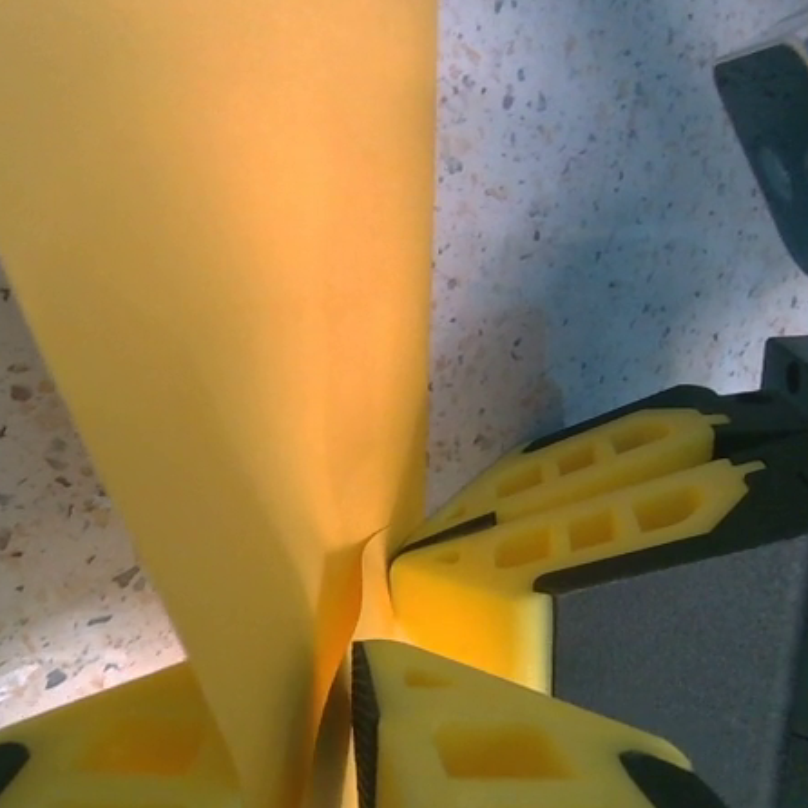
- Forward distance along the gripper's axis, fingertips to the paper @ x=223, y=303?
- 2.3 cm
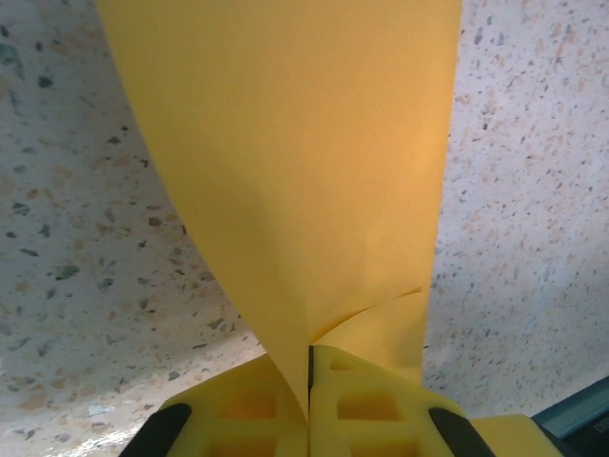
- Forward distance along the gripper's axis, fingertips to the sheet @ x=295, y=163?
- 2.5 cm
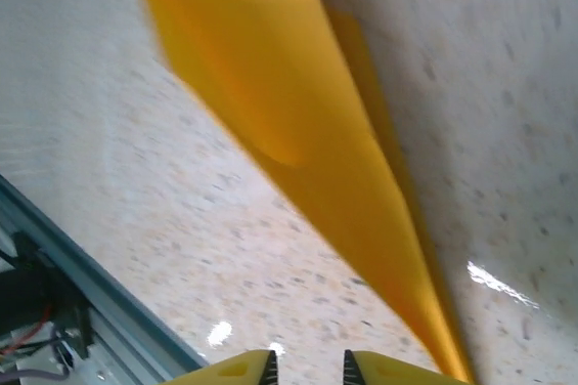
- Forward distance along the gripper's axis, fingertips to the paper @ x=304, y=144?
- 7.3 cm
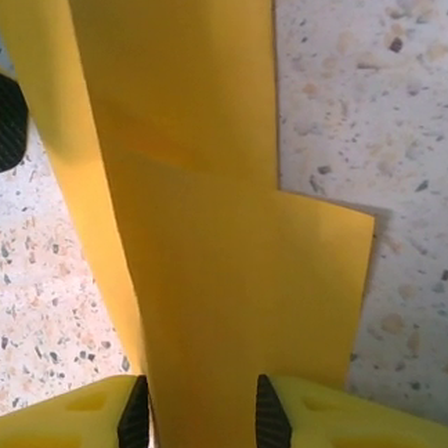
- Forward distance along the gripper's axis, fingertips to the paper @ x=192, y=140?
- 3.0 cm
